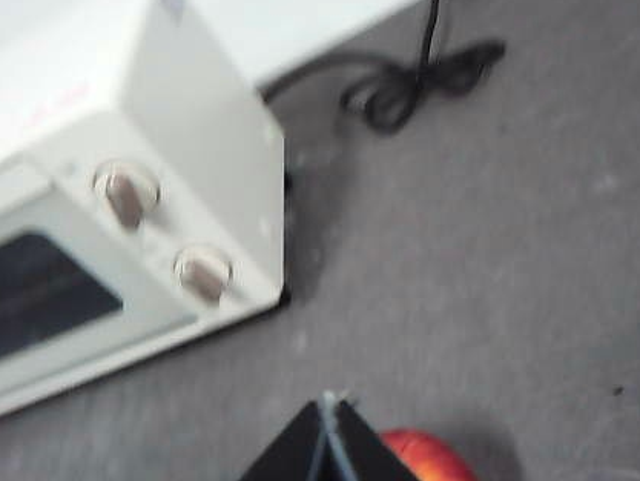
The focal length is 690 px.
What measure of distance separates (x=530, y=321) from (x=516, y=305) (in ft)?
0.051

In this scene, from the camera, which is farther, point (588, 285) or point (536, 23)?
point (536, 23)

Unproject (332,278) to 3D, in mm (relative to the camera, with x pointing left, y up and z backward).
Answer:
(-9, -28, -504)

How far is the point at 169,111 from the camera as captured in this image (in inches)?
16.57

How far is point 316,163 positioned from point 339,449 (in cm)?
52.8

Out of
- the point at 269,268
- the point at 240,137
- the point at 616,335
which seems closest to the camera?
the point at 616,335

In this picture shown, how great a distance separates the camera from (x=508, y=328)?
400 mm

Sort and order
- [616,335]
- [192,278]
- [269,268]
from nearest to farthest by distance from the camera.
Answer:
[616,335]
[192,278]
[269,268]

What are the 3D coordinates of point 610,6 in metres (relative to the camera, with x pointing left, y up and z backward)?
(-0.232, 0.186, -0.565)

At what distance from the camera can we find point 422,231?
0.493 meters

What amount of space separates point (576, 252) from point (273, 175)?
24.2cm

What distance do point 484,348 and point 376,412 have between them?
0.241 feet

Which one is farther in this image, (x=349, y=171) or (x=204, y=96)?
(x=349, y=171)

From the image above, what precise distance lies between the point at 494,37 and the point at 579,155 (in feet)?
0.638

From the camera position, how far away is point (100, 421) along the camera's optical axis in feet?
1.703

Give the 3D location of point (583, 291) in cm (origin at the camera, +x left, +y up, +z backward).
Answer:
(-15.0, -2.9, -39.2)

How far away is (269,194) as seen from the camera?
525mm

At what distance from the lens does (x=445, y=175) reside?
523 mm

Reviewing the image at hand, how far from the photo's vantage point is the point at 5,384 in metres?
0.533

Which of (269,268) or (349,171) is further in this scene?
(349,171)

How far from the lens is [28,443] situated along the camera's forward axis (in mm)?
545

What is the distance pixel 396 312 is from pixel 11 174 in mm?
244

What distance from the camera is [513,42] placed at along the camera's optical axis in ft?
1.966
